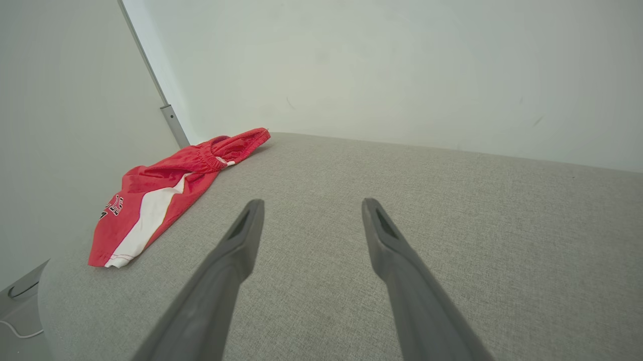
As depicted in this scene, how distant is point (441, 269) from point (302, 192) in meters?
0.17

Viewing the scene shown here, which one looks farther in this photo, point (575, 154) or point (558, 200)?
point (575, 154)

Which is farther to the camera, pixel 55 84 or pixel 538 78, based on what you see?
pixel 55 84

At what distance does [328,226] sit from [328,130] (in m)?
0.45

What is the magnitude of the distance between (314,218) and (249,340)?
0.12m

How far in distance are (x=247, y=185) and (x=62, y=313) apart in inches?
9.28

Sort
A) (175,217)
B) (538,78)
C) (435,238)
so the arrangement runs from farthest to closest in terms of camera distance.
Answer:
(538,78) → (175,217) → (435,238)

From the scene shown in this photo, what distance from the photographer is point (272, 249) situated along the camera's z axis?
0.24 m

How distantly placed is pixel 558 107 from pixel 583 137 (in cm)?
6.5

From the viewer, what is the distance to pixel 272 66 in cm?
66.4

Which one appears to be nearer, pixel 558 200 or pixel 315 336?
pixel 315 336

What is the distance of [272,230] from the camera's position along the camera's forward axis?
0.848 ft

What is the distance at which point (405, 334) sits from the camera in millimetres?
63

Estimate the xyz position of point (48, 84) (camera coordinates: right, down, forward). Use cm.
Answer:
(-78.8, -27.0, 67.1)

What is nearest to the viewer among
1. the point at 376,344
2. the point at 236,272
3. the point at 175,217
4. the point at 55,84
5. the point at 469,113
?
the point at 236,272

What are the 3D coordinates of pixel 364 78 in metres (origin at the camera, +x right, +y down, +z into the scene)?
(0.096, -0.219, 0.540)

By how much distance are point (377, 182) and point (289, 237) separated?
0.408 feet

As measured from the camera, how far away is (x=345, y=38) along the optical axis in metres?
0.52

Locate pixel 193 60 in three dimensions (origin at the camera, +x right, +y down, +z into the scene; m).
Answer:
(-0.434, -0.401, 0.831)

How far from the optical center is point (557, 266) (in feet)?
0.56

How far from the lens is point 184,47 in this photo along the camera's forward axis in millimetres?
824

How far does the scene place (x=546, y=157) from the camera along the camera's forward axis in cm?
42.1

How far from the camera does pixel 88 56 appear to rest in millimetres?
734
